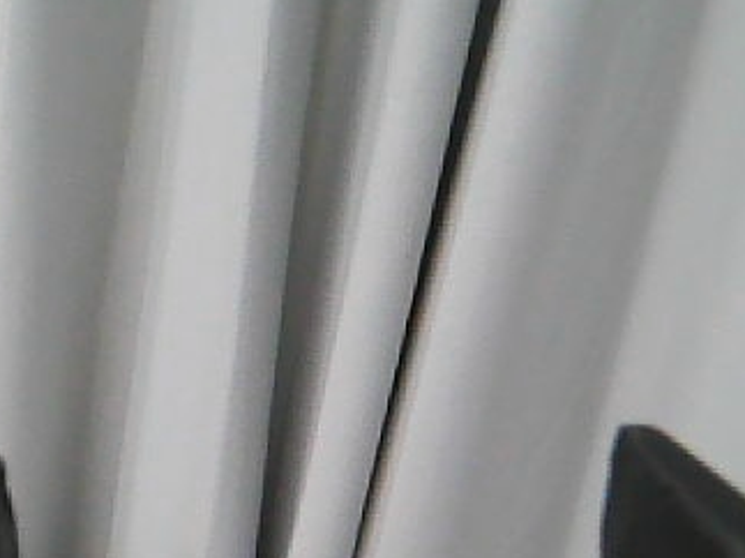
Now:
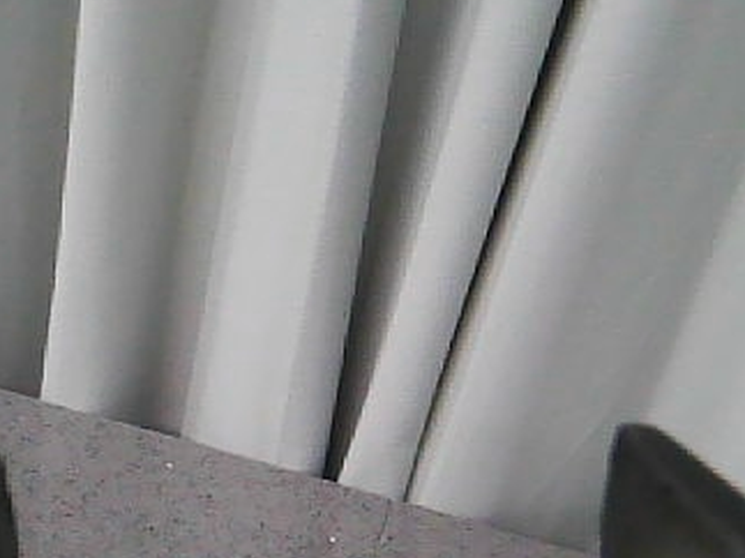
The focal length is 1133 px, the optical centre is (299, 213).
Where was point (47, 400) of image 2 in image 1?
out of view
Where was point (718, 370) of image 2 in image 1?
hidden
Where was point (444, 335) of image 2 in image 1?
[354, 506]
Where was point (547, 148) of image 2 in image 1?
[438, 317]
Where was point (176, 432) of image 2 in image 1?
out of view
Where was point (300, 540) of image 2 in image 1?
out of view
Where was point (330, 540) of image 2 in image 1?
out of view
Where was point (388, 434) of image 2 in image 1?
out of view
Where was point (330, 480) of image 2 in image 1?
out of view
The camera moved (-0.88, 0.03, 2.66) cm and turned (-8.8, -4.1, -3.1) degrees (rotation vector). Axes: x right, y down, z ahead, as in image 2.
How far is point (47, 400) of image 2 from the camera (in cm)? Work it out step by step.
In image 1: out of view, so can't triangulate
Depth ~ 72.5 cm
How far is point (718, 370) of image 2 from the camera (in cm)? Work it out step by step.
In image 1: hidden, so can't triangulate
Depth ~ 64.8 cm
